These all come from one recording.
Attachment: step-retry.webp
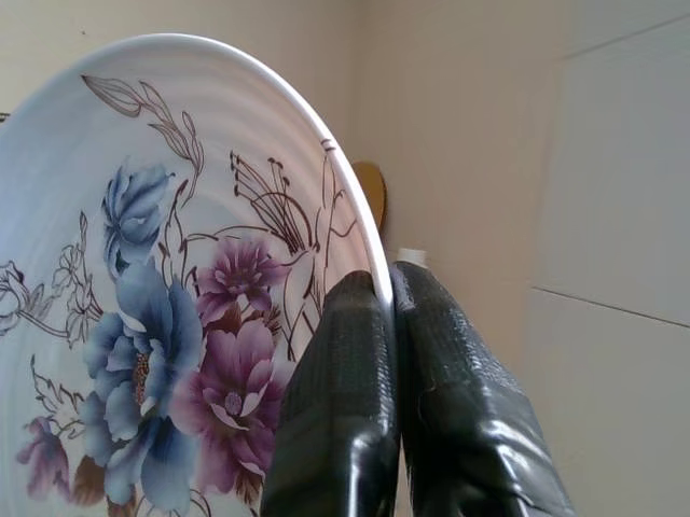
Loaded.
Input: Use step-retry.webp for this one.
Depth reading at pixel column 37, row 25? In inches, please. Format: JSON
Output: {"result_in": 32.0}
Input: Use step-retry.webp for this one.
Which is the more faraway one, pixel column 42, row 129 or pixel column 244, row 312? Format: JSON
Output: {"result": "pixel column 42, row 129"}
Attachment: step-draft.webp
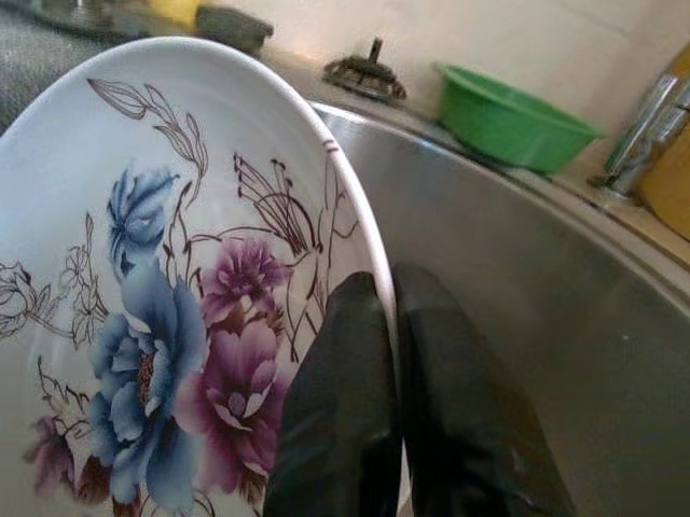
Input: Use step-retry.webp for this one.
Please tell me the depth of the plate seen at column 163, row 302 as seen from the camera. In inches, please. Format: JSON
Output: {"result_in": 5.7}
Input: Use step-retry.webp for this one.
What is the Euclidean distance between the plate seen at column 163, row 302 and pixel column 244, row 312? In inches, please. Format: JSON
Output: {"result_in": 1.3}
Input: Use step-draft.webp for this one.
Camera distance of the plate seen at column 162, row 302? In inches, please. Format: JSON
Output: {"result_in": 5.7}
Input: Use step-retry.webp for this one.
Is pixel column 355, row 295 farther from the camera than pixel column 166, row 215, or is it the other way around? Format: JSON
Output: {"result": "pixel column 166, row 215"}
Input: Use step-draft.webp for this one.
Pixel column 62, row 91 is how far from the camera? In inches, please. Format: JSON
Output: {"result_in": 5.9}
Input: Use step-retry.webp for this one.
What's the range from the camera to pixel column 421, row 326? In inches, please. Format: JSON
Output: {"result_in": 2.7}
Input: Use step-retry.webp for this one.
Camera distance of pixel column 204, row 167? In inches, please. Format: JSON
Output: {"result_in": 5.6}
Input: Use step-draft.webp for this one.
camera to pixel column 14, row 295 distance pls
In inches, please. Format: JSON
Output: {"result_in": 6.2}
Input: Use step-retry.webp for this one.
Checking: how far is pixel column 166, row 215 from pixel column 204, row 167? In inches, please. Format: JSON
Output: {"result_in": 0.9}
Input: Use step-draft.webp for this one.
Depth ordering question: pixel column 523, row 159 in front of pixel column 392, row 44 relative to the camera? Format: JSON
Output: {"result": true}
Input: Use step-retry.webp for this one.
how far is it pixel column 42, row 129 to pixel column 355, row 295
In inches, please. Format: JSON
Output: {"result_in": 5.6}
